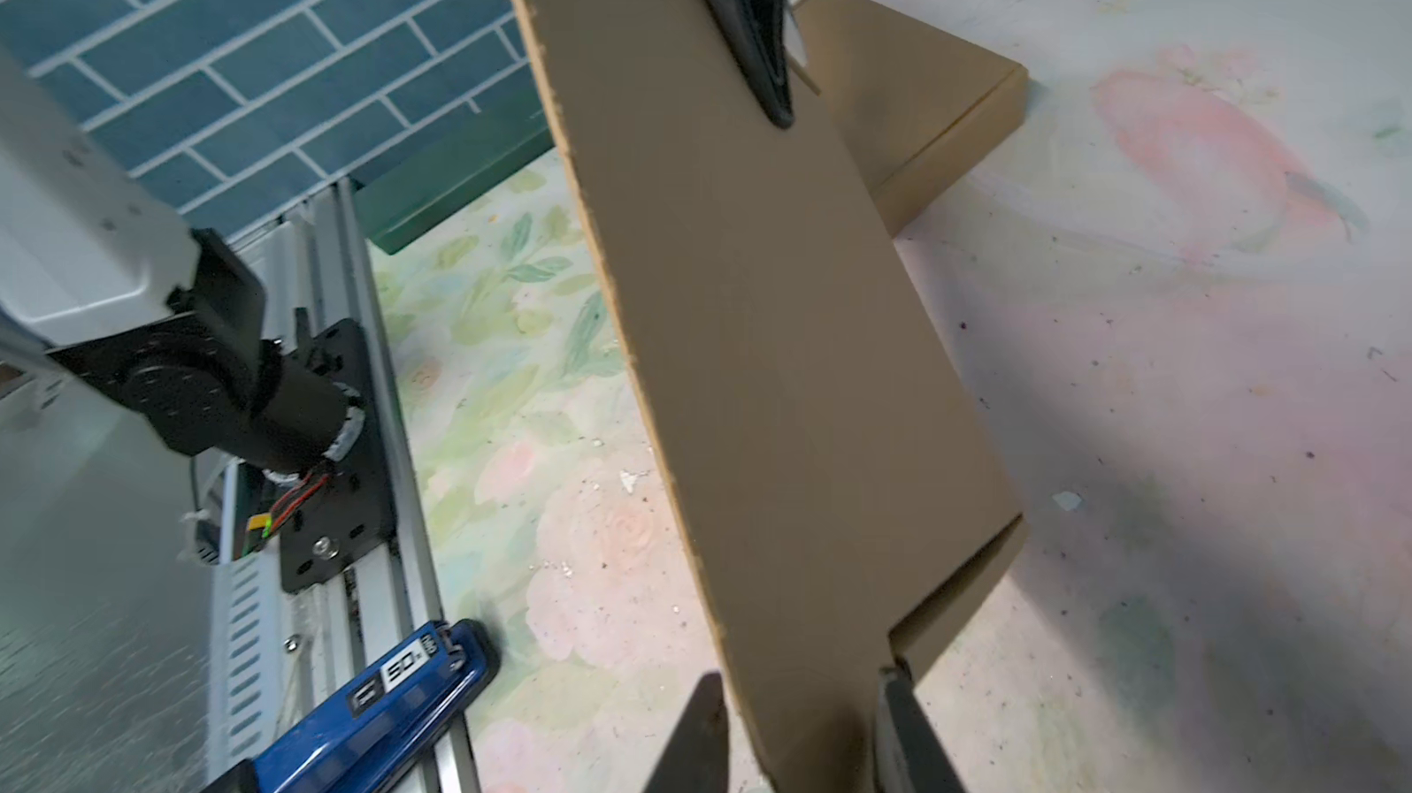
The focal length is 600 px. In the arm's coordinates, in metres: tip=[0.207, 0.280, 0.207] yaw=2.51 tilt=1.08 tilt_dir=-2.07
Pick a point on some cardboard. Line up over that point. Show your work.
Cardboard: at (921, 96)
Where the gripper would land: (785, 701)
Gap right in the picture ≈ 0.057 m
Gap up in the picture ≈ 0.343 m
Picture right, in the arm's axes = (cos(yaw), sin(yaw)) = (cos(2.51), sin(2.51)) = (-0.807, 0.590)
Picture up, in the arm's axes = (-sin(yaw), cos(yaw)) = (-0.590, -0.807)
Move = gap right × picture right + gap up × picture up = 0.057 × (-0.807, 0.590) + 0.343 × (-0.590, -0.807) = (-0.248, -0.243) m
Goal = tip + move = (0.207, 0.280) + (-0.248, -0.243) = (-0.041, 0.037) m
Length of the move = √((-0.248)² + (-0.243)²) = 0.347 m
Lined up before moving (within 0.02 m)? 0.347 ≥ 0.02, so no
